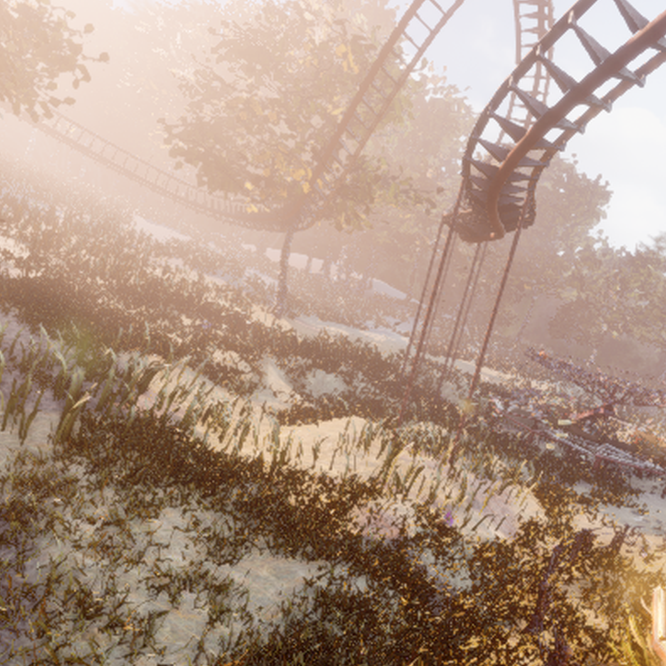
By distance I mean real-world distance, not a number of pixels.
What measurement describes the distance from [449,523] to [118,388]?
9.09 metres

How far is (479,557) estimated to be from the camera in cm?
1163

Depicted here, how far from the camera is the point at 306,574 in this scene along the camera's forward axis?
9.07 meters

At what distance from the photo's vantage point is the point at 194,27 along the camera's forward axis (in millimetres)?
62725

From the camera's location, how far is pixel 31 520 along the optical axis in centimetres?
728

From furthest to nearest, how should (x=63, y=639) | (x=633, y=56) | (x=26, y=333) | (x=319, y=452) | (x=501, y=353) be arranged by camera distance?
1. (x=501, y=353)
2. (x=26, y=333)
3. (x=319, y=452)
4. (x=633, y=56)
5. (x=63, y=639)

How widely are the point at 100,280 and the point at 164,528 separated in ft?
65.7

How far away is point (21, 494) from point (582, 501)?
16951mm

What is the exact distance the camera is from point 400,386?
29.8 meters

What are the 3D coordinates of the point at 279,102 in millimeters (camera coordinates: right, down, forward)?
(-2886, -13042, 33339)

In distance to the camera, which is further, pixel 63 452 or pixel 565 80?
pixel 565 80

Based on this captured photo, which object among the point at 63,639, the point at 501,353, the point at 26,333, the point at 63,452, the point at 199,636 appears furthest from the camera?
the point at 501,353

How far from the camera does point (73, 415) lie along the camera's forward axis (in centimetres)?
1024

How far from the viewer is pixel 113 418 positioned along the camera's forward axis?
455 inches

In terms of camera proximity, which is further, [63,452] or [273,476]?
[273,476]

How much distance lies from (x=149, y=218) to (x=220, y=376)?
48.5 meters

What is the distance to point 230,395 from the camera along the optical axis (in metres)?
19.2

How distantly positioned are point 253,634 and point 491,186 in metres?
13.4

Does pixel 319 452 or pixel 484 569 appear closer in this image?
pixel 484 569

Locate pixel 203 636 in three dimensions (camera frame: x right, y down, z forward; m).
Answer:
(-1.53, 3.63, 6.20)

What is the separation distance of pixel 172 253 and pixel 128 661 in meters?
42.2

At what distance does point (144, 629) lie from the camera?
6.27m

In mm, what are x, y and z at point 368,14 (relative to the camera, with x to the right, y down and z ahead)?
(5388, -42755, 78965)
